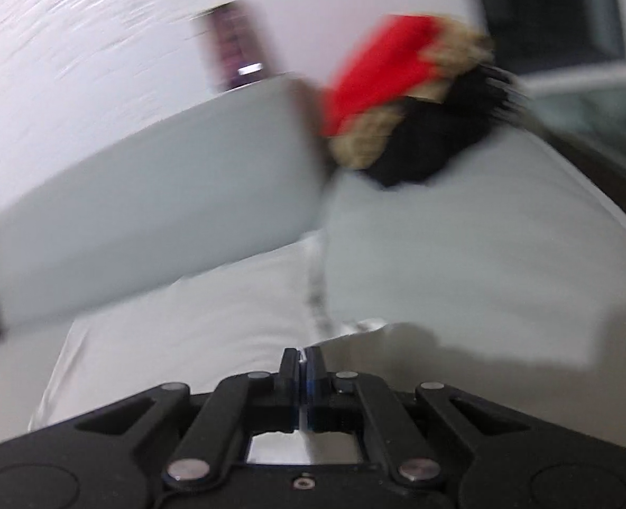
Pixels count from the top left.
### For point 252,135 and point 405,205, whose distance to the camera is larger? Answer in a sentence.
The more distant is point 252,135.

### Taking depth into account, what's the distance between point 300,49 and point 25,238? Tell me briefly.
roughly 66.3 cm

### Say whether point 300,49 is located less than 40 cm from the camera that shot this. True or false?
false

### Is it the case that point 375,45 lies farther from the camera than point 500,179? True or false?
true

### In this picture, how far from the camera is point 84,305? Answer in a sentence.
That's 65.5 cm.

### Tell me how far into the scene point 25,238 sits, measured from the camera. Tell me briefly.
About 65.9 cm from the camera.

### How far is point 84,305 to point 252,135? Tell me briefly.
Somewhere around 44.6 cm.

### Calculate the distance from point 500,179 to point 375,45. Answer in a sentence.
I'd say 25.5 cm.

